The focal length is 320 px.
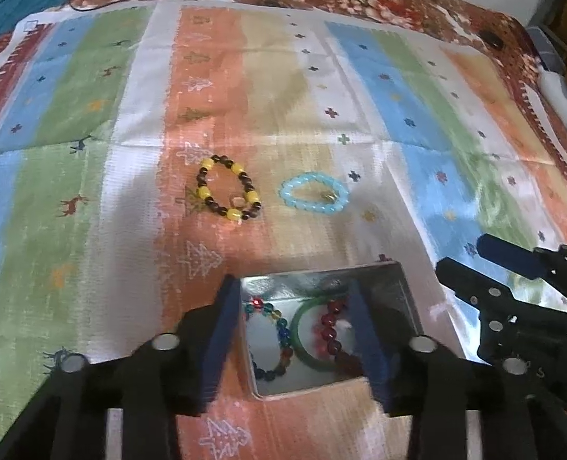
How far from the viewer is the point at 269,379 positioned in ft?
0.84

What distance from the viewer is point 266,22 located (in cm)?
54.8

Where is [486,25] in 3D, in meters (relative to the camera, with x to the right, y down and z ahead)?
(0.704, -0.695, 0.779)

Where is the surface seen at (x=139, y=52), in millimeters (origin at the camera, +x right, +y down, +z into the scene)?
(-239, -282, 426)

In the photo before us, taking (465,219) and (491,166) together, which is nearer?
(465,219)

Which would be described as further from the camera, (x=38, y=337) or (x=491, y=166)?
(x=491, y=166)

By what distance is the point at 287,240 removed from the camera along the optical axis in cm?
33.1

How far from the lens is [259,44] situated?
1.632 feet

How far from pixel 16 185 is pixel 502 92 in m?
1.03

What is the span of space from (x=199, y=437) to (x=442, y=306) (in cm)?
26.6

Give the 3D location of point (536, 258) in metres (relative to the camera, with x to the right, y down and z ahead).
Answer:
(0.166, 0.022, 0.163)

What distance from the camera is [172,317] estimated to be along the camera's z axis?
261mm

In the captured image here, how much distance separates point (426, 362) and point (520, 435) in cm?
3.2

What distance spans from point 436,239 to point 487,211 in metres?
0.13

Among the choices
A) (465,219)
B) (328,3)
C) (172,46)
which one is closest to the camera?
(465,219)

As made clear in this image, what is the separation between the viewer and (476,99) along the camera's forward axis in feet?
1.94

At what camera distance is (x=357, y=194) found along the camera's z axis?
1.233 ft

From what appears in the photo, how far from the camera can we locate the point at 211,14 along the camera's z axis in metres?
0.52

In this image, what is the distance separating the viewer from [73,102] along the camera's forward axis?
1.167 feet

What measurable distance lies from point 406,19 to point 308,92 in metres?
0.55

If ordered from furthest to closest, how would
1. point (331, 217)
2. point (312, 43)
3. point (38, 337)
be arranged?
point (312, 43)
point (331, 217)
point (38, 337)

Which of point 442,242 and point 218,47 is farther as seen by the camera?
point 218,47

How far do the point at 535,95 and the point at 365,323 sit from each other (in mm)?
998
